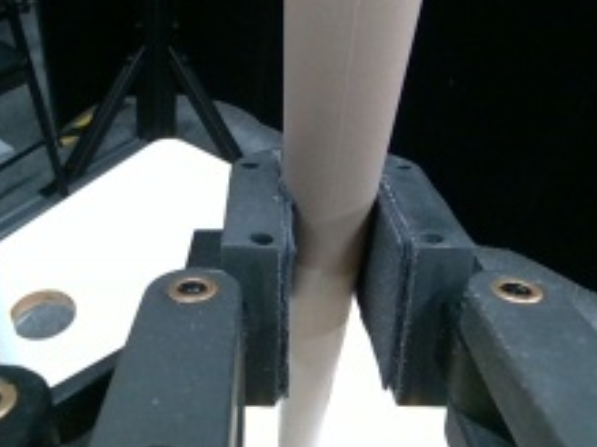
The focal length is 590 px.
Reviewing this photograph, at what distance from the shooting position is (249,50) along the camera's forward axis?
1.469 m

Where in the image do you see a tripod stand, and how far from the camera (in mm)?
(159, 80), 1522 mm

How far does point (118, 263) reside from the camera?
501mm

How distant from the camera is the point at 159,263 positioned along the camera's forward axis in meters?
0.507

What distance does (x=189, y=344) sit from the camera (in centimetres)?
6.5

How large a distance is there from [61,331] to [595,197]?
114.1 cm

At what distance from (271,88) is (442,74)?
0.462m

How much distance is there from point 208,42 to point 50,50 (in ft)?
1.291

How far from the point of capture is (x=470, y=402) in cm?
7.9

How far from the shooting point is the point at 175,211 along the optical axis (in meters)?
0.559

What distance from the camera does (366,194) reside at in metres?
0.095

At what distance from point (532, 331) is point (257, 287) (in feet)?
0.117

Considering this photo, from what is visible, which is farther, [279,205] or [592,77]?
[592,77]

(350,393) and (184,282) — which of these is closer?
(184,282)

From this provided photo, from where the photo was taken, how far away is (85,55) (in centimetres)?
150.6

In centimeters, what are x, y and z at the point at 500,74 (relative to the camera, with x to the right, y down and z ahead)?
(40.2, -29.8, 118.4)

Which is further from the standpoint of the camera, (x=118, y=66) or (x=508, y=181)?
(x=118, y=66)

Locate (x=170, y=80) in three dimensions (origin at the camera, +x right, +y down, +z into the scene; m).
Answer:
(-0.339, -0.378, 1.542)
